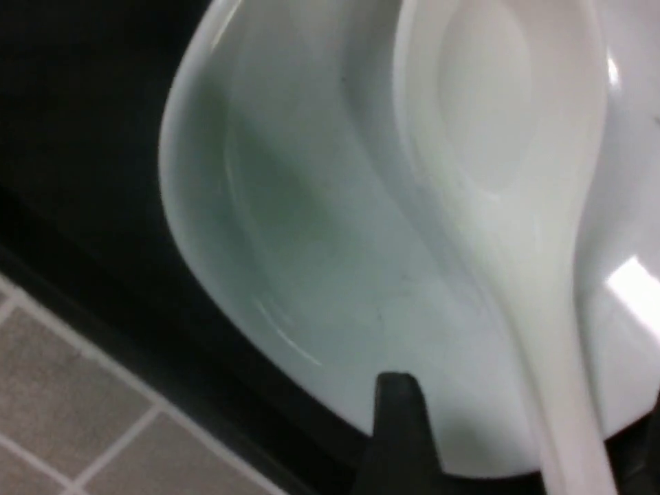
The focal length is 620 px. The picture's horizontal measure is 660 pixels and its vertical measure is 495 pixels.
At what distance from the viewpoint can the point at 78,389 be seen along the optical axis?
0.571 ft

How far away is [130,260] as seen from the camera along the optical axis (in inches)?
6.19

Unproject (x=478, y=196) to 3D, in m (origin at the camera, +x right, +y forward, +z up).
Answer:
(0.035, 0.151, 0.012)

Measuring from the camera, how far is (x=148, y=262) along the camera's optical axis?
157 mm

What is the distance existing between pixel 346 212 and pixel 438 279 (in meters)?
0.030

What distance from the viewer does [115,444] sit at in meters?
0.182

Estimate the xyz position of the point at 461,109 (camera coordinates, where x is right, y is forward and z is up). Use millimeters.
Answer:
(30, 143, 31)

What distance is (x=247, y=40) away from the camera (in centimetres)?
12.8

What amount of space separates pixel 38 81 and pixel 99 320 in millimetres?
61

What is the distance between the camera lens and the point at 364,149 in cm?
14.4

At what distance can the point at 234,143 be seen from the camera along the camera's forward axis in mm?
138

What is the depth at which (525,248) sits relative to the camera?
0.156 metres

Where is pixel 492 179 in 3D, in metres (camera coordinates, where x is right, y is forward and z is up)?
(0.039, 0.150, 0.016)

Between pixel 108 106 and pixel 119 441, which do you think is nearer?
pixel 108 106

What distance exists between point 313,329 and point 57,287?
2.61 inches

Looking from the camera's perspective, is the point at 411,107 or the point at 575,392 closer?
the point at 411,107

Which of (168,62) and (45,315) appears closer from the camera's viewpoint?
(168,62)

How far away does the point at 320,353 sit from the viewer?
0.162 meters

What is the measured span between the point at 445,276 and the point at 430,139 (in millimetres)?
35

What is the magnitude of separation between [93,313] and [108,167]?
4.0 cm

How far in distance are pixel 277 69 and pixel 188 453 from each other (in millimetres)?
116
